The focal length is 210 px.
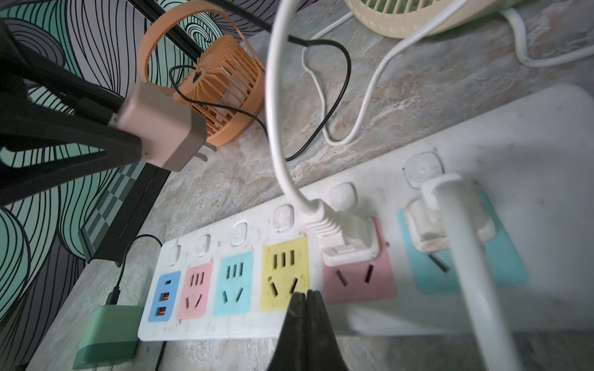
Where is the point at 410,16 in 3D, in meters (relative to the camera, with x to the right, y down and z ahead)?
(0.072, -0.104, 0.140)

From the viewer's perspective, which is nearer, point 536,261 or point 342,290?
point 536,261

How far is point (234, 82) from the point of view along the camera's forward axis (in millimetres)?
258

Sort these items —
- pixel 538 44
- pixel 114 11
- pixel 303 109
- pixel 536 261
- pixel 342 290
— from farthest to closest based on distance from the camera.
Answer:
pixel 114 11 > pixel 303 109 > pixel 538 44 > pixel 342 290 > pixel 536 261

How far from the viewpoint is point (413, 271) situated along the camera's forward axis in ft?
0.298

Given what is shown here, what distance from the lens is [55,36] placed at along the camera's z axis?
1.316 feet

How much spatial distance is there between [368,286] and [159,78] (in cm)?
67.1

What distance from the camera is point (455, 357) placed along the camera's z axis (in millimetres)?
95

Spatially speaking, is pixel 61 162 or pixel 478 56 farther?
pixel 478 56

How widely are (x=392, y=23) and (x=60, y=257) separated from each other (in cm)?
68.9

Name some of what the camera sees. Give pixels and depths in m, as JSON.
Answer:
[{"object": "green plug block", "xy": [105, 333], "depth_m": 0.206}, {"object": "yellow socket", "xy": [284, 272], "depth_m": 0.124}]

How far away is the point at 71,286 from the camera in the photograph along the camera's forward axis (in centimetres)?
44.7

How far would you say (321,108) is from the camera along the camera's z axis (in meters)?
0.216

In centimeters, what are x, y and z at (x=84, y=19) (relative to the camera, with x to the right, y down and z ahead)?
(-44.7, -31.3, 42.6)

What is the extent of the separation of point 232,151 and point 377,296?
0.822 feet

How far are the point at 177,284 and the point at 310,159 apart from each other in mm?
152

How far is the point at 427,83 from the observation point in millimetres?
156

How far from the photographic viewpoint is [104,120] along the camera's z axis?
0.139 meters
